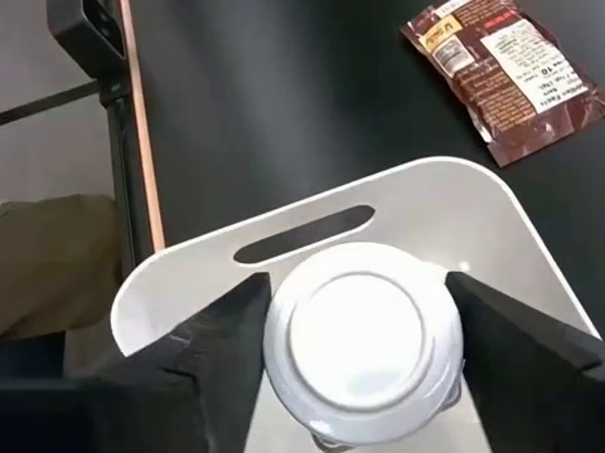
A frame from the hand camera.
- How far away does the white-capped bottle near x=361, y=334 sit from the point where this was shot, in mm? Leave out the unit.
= 83
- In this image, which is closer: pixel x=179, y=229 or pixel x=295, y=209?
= pixel x=295, y=209
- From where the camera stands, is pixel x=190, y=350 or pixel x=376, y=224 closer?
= pixel x=190, y=350
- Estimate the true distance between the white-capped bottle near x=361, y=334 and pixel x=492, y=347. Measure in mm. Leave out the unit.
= 28
